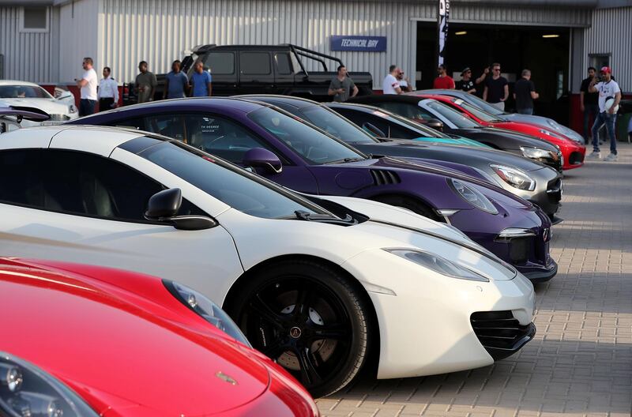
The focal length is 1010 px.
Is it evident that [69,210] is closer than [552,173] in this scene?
Yes

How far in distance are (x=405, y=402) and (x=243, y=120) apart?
3.38m

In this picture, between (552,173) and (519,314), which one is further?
(552,173)

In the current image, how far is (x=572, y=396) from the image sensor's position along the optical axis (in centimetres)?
509

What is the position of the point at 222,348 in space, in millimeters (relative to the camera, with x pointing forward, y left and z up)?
(3217, 299, -448)

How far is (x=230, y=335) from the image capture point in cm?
350

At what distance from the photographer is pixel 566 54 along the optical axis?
33500 millimetres

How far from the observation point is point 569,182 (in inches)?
660

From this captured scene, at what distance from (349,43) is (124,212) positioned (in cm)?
2371

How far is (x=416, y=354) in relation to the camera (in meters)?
4.81

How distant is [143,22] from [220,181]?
2258 cm

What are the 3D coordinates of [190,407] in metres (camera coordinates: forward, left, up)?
(2.73, 0.34, -0.54)

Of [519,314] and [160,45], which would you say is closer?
[519,314]

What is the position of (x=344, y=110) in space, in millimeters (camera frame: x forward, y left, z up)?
(11891, -331, 1151)

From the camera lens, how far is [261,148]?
7527 millimetres

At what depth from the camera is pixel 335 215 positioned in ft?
18.0

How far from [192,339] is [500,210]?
466 cm

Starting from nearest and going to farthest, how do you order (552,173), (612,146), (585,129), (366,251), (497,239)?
(366,251)
(497,239)
(552,173)
(612,146)
(585,129)

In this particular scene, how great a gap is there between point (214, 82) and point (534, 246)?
15.6 meters

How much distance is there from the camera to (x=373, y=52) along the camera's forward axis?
28547mm

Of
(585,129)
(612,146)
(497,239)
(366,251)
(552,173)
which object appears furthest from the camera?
(585,129)

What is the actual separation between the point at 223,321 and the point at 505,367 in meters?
2.45

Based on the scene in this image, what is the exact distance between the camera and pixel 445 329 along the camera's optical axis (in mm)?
4812
